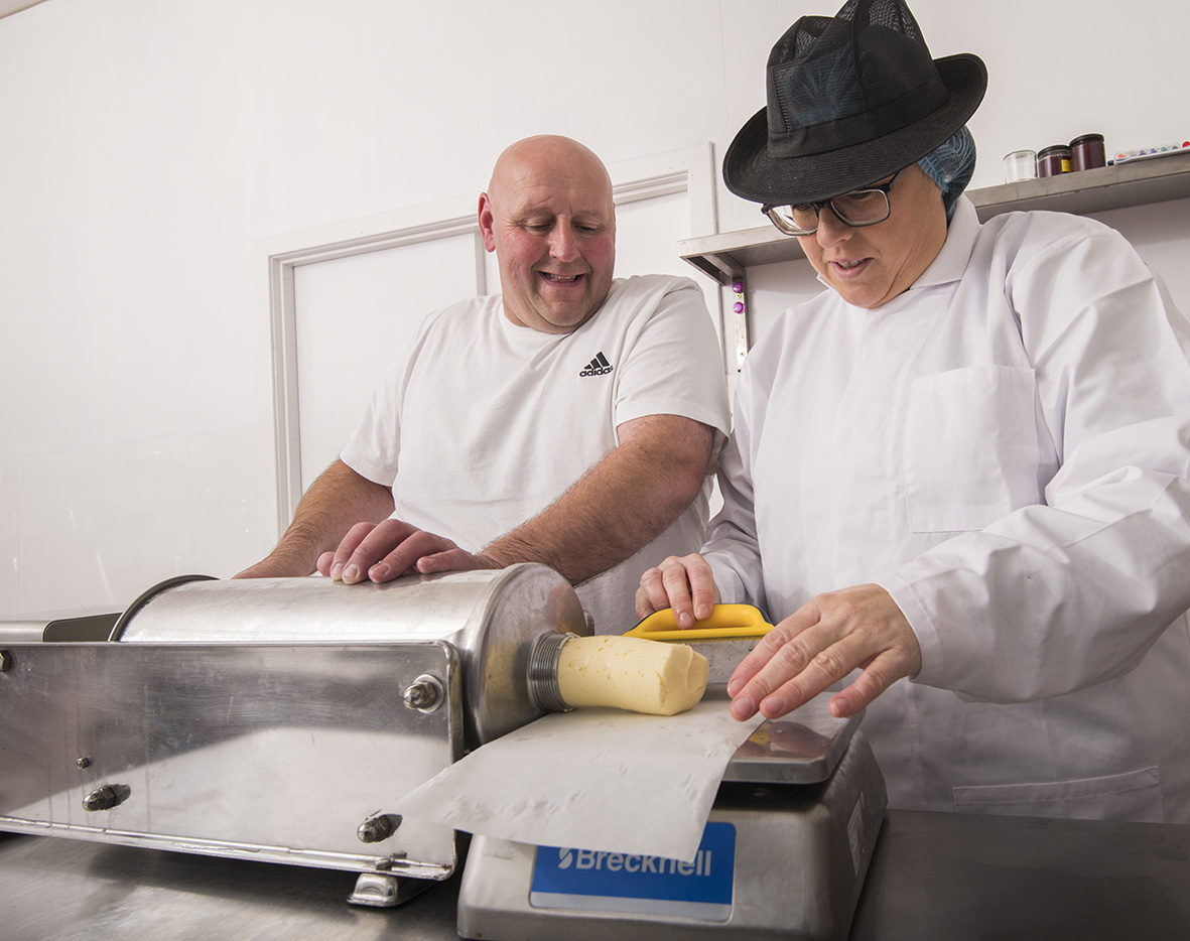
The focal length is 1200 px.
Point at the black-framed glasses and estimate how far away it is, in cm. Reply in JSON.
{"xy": [840, 206], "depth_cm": 117.3}
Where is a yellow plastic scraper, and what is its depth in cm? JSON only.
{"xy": [710, 636], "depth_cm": 107.9}
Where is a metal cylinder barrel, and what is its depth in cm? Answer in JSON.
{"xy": [385, 618], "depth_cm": 94.0}
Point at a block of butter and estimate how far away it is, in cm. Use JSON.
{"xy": [631, 673], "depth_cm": 90.2}
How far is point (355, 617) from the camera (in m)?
0.950
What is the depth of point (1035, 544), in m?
0.974
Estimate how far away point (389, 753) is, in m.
0.870
